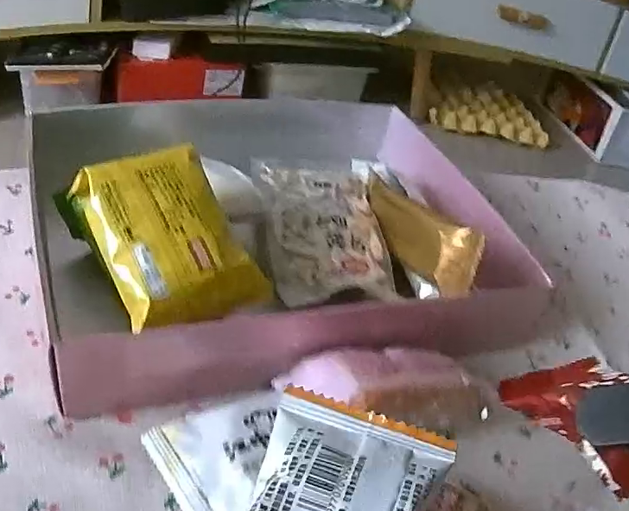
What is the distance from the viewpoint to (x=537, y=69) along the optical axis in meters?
1.533

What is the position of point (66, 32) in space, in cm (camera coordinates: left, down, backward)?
(39.7, -38.6, -96.8)

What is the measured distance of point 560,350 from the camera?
349 millimetres

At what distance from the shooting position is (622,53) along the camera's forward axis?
1254 millimetres

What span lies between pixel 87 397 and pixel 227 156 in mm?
216

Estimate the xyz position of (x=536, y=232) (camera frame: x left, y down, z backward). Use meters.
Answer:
(-0.158, -0.021, -0.444)

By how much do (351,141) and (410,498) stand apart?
335 millimetres

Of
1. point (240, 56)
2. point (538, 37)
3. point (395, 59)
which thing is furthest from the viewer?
point (395, 59)

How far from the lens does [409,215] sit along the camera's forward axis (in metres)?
0.330

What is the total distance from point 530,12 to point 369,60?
33.5 centimetres

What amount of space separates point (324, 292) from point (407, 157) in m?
0.168

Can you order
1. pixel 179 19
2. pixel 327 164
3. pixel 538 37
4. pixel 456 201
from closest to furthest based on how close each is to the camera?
pixel 456 201
pixel 327 164
pixel 179 19
pixel 538 37

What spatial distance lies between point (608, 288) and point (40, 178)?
1.217ft

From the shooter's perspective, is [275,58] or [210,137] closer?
[210,137]

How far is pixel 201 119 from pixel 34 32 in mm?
736

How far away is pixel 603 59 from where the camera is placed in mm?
1258

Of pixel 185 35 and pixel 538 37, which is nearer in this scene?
pixel 185 35

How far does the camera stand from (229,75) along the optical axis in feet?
3.639

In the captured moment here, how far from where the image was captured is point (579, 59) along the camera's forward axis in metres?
1.245

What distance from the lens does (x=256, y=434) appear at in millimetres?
241

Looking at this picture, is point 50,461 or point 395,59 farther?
point 395,59

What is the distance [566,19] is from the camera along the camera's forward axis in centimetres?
117.7

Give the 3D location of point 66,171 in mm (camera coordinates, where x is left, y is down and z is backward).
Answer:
(148, -56, -370)
